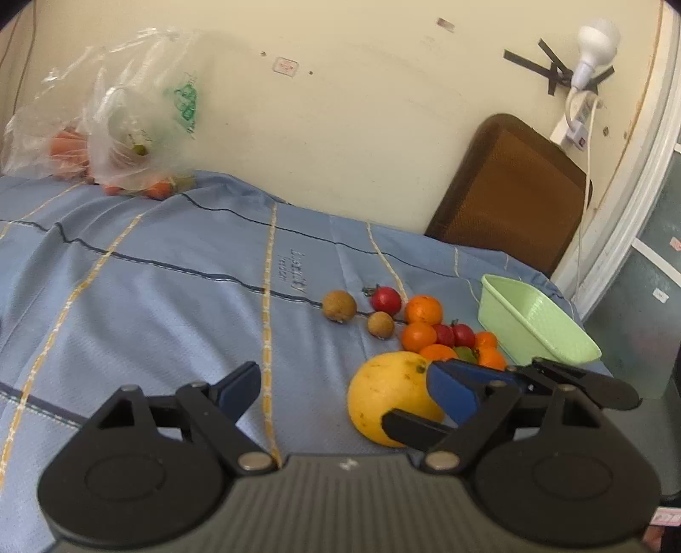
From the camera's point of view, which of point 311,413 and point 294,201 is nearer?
point 311,413

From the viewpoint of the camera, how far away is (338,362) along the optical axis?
23.4 cm

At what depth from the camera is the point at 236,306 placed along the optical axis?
0.240 m

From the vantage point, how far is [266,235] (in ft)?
1.225

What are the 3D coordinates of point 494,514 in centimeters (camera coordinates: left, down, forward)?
(-2.6, 3.9, 4.1)

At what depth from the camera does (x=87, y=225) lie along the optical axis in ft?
0.763

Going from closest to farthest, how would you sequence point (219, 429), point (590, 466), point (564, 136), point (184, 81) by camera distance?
point (590, 466)
point (219, 429)
point (184, 81)
point (564, 136)

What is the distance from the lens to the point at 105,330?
0.535ft

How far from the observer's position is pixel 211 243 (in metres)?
0.304

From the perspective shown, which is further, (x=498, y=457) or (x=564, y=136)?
(x=564, y=136)

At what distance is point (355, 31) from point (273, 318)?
42.2cm

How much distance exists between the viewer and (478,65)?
392mm

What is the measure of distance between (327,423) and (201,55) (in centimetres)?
48.6

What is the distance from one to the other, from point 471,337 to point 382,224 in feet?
0.997

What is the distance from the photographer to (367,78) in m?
0.396

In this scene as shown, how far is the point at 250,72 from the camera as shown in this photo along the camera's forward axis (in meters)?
0.364

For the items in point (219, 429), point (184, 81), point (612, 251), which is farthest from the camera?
point (612, 251)

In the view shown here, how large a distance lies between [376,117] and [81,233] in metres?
0.427

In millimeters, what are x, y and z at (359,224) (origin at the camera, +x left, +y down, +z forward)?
(-19, -113, 520)

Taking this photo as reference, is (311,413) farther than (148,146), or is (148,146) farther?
(148,146)

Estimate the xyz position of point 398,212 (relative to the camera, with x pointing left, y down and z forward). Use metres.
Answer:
(-0.087, -0.141, 0.538)

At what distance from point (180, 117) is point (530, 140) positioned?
0.575 metres

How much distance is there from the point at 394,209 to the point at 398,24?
1.059 feet
